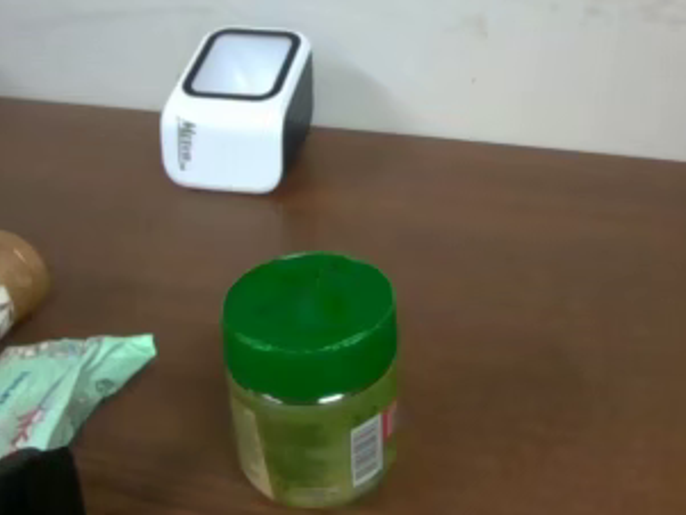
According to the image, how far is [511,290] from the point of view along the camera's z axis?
1.420 feet

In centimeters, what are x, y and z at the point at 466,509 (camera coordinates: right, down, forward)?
(5.1, 10.3, 30.4)

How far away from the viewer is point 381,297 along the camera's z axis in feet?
0.940

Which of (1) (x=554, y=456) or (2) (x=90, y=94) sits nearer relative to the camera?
(1) (x=554, y=456)

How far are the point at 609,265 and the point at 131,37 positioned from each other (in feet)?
1.514

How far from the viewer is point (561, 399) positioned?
35.3 cm

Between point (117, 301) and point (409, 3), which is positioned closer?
point (117, 301)

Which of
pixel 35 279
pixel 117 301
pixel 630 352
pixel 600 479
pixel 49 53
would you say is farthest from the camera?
pixel 49 53

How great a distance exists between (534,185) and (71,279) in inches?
12.81

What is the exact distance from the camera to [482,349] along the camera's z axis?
0.389 metres

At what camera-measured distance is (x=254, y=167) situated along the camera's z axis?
53.8cm

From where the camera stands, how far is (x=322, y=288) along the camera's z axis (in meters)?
0.294

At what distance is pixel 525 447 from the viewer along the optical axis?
1.080ft

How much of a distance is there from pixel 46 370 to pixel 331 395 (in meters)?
0.134

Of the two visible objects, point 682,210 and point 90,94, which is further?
point 90,94

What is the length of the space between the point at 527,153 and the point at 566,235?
13.5cm

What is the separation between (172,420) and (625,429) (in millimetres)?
210

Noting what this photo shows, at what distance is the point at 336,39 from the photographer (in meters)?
0.615

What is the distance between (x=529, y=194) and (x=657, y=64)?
0.149 metres

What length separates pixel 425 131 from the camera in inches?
24.91

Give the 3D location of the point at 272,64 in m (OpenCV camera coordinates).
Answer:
(-0.052, -0.146, 0.563)

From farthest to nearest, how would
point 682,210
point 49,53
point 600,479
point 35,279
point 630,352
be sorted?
1. point 49,53
2. point 682,210
3. point 35,279
4. point 630,352
5. point 600,479

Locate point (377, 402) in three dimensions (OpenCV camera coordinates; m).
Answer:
(0.014, 0.054, 0.282)
